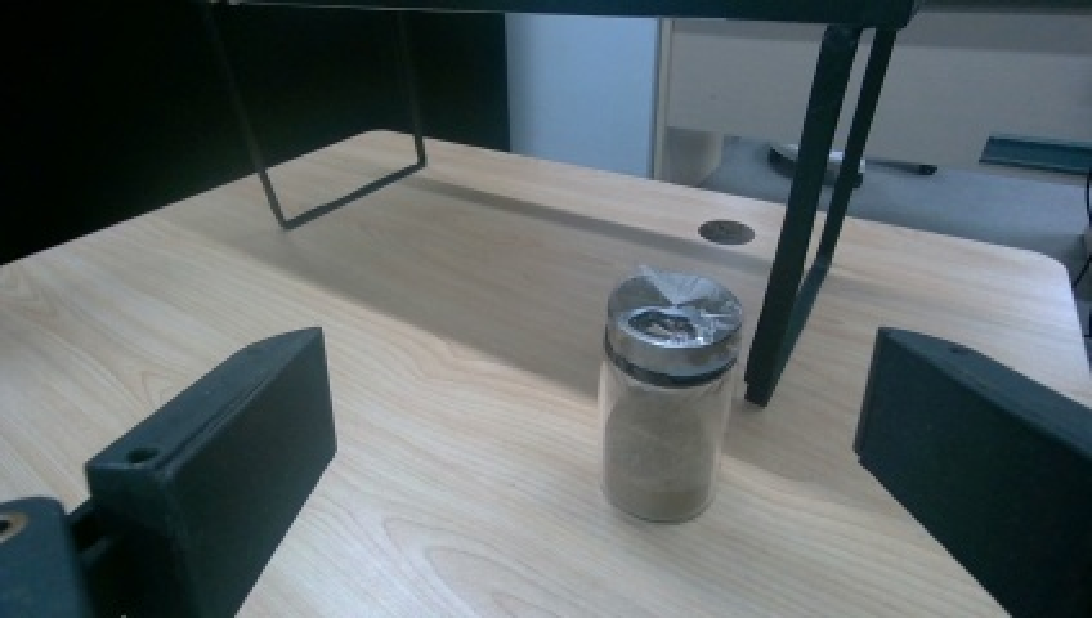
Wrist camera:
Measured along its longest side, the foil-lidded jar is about 12.6 cm.
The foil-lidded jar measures 6.1 cm across.
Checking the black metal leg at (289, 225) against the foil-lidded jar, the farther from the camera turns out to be the black metal leg.
